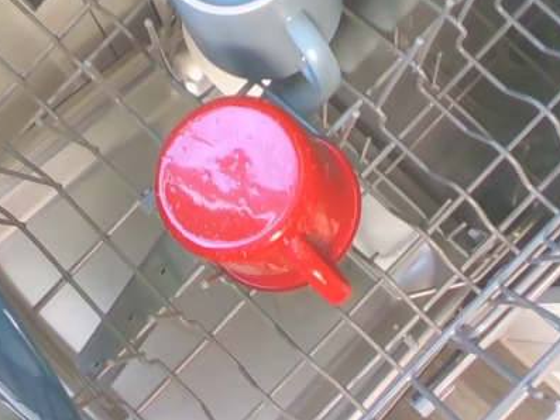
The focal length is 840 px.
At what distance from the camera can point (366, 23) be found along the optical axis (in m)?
0.493

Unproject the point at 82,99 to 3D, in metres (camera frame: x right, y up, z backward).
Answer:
(-0.189, 0.106, -0.809)

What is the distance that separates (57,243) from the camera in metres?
0.796

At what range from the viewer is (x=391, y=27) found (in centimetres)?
49.7

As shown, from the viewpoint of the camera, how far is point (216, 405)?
0.746 m

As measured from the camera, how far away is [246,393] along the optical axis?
750mm

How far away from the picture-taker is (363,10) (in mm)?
502

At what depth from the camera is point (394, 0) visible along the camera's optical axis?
0.496 meters

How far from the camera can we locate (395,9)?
49.6cm

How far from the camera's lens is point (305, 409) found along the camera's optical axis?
0.764 meters
